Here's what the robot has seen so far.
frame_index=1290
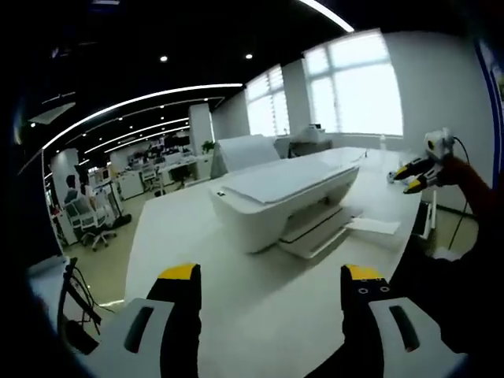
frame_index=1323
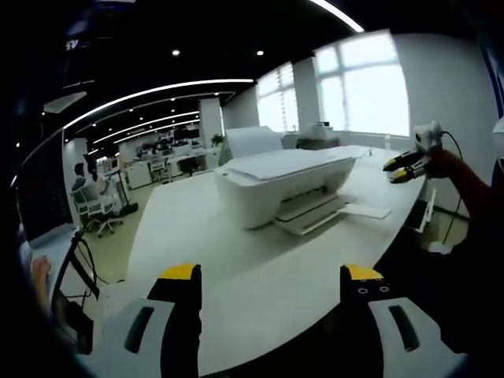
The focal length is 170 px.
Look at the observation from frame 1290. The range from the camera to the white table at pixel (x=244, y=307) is 0.24 meters.
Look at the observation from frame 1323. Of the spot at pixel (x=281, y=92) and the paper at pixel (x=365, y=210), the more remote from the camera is the spot at pixel (x=281, y=92).
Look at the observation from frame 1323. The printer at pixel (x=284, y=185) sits 0.36 meters from the camera.
